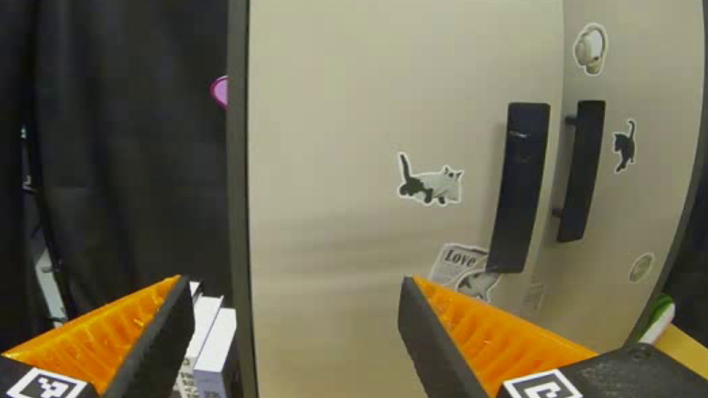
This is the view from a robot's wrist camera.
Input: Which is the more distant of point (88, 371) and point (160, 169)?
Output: The farther one is point (160, 169).
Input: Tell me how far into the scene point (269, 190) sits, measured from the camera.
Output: Approximately 14.1 in.
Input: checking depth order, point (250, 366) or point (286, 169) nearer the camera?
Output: Point (286, 169) is nearer.
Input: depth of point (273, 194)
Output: Estimated at 14.1 in.
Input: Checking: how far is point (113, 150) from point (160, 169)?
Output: I get 3.7 in.
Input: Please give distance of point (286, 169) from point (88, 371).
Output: That's roughly 10.9 in.
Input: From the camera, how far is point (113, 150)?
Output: The camera is 26.5 in from point (113, 150).
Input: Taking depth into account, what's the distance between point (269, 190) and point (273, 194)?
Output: That's roughly 0.2 in.
